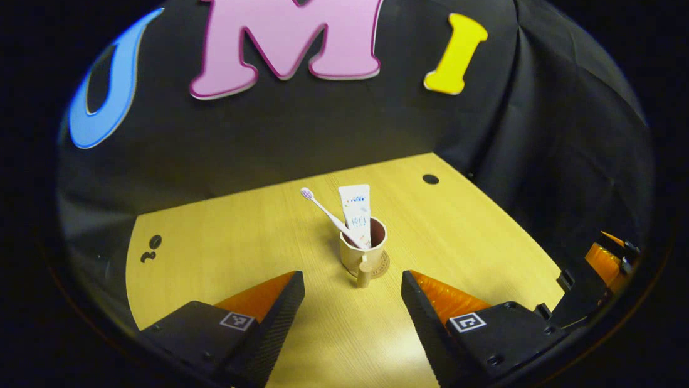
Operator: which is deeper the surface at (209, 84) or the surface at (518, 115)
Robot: The surface at (518, 115).
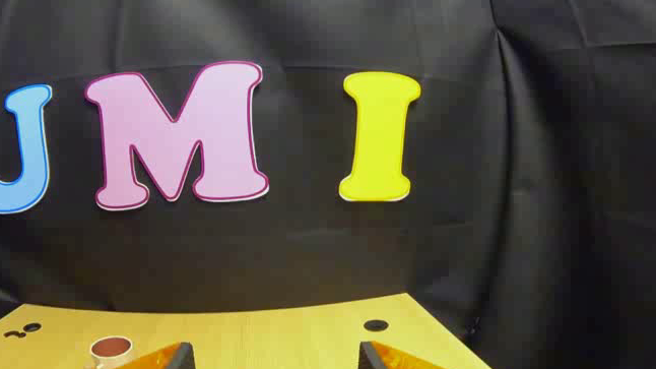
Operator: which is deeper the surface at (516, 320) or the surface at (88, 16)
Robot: The surface at (516, 320).
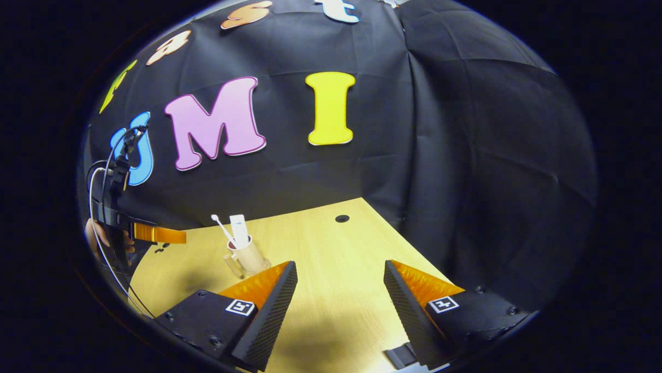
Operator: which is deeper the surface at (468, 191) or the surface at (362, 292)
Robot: The surface at (468, 191).
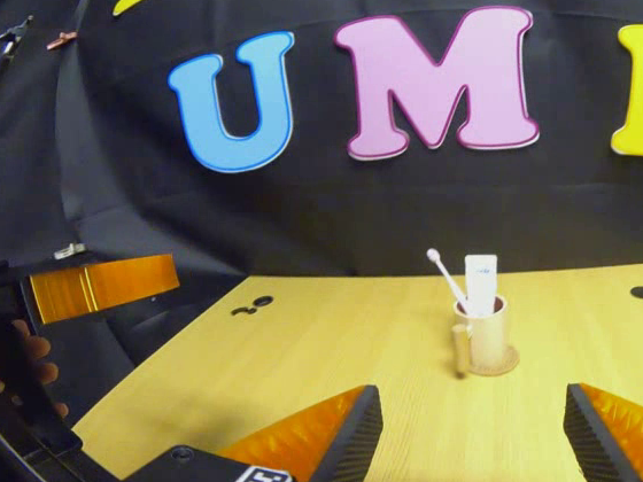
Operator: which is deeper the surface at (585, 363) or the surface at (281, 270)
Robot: The surface at (281, 270).
